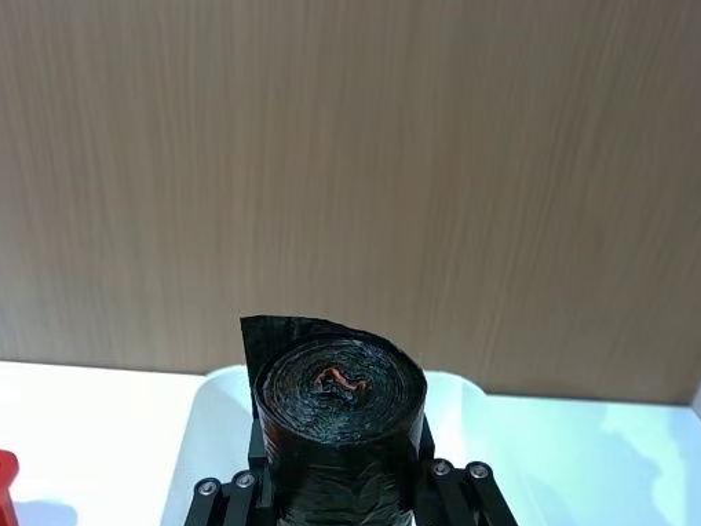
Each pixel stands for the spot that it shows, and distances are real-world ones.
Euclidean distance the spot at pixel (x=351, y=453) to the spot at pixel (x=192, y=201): 14.2 inches
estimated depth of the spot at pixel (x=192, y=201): 17.4 inches
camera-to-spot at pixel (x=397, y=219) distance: 17.8 inches
